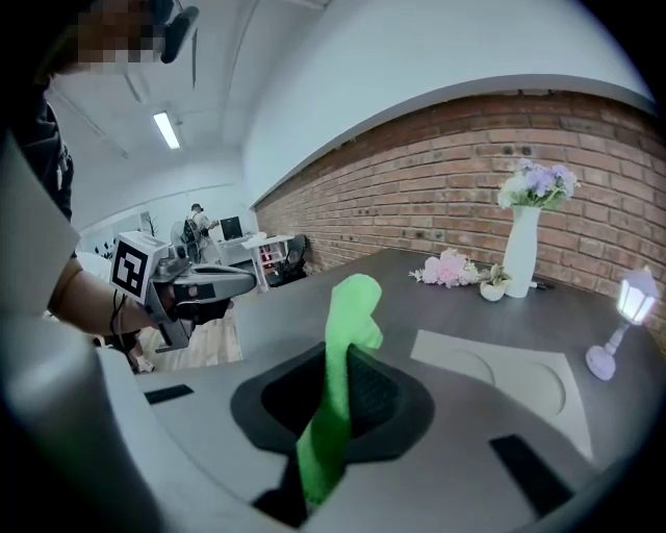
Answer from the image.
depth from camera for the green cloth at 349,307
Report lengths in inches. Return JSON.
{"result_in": 4}
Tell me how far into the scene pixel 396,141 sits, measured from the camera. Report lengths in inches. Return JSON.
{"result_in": 25}
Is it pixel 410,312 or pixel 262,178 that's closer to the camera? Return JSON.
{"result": "pixel 410,312"}
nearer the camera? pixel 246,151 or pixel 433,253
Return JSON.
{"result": "pixel 433,253"}
